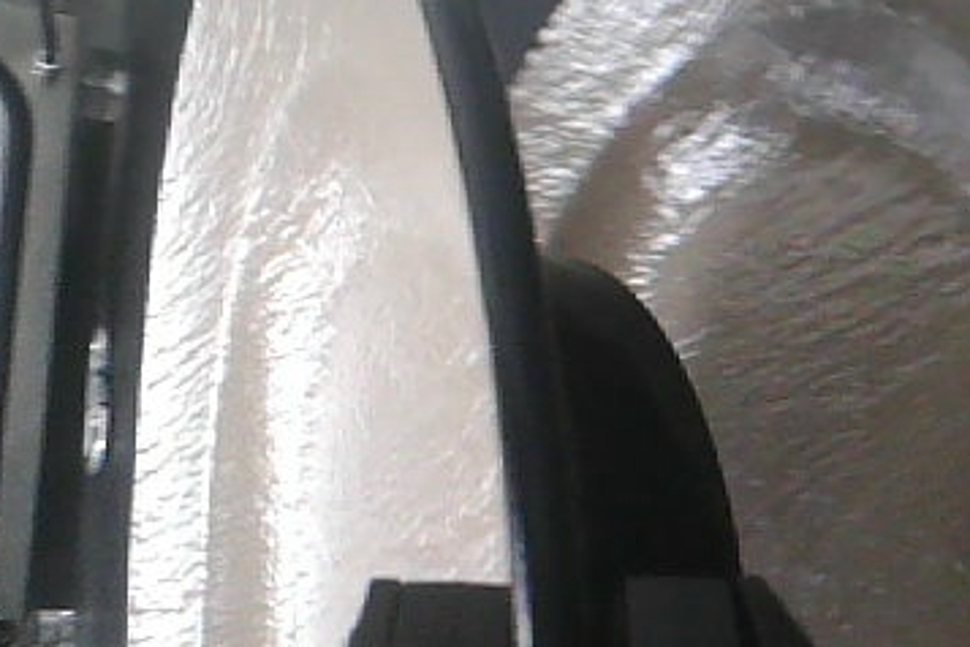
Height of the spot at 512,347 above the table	11 cm
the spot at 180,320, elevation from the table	9 cm
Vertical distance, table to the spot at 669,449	6 cm
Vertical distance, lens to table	17 cm
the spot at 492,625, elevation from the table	11 cm
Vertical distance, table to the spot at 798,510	0 cm
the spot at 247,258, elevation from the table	8 cm
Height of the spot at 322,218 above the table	8 cm
